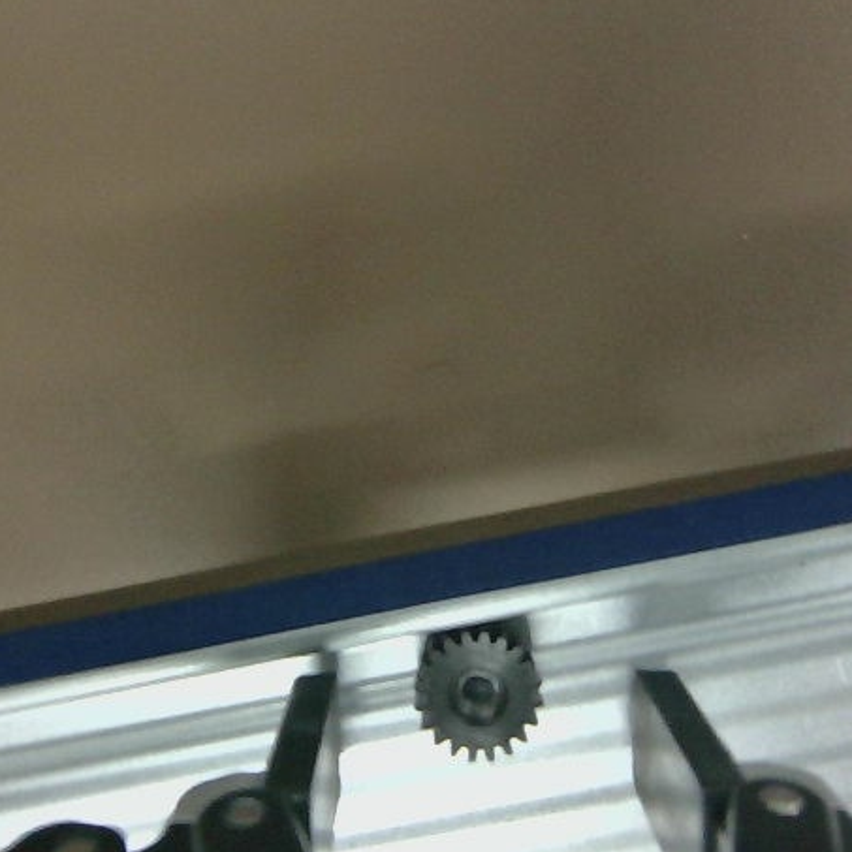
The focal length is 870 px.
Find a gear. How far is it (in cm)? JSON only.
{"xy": [476, 679], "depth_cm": 14.5}
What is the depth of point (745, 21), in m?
0.15
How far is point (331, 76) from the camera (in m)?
0.15
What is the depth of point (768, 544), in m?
0.14
